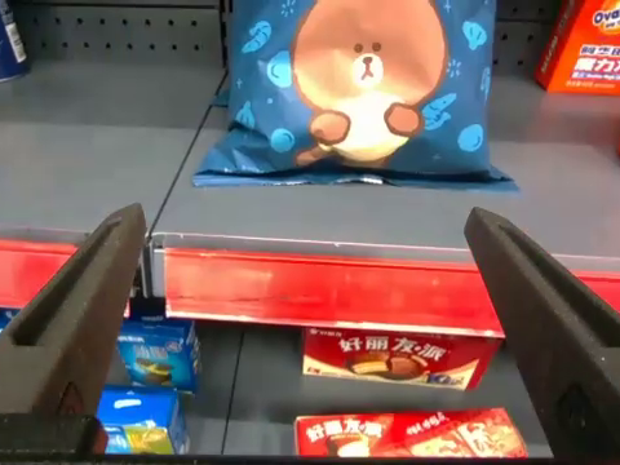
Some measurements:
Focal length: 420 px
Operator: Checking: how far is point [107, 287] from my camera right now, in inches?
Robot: 3.6
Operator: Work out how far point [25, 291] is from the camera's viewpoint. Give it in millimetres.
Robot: 244
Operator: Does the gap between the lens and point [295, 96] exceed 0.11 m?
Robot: yep
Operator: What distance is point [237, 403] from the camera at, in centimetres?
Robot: 57.6
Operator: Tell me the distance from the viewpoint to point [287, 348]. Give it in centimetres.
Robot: 63.6
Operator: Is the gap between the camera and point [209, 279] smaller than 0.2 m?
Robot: nope
